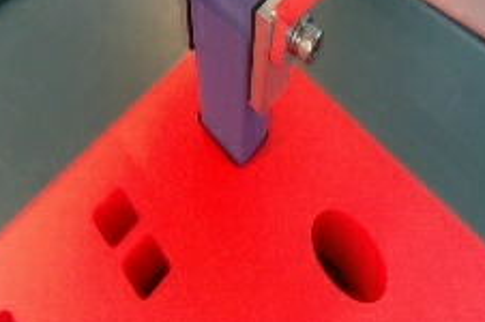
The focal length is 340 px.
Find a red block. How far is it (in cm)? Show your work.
Pixel: (155, 265)
Edges: (5, 230), (468, 230)
Apparent size = 468 − 5 = 463 px
Actual size ≈ 22.4 cm
Depth = focal length × actual size ÷ apparent size = 340 × 22.4 ÷ 463 = 16.4 cm
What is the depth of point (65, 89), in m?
0.256
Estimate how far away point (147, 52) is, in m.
0.269
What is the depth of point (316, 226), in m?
0.167
